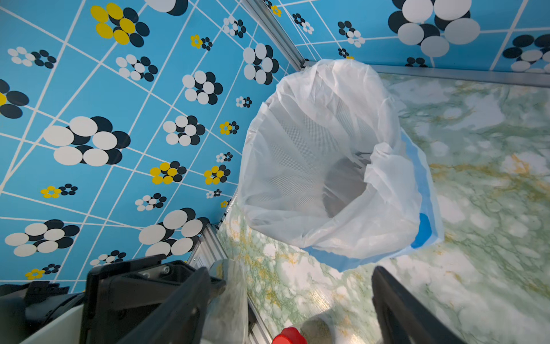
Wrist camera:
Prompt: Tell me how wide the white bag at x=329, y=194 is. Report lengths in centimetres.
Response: About 21.6 cm

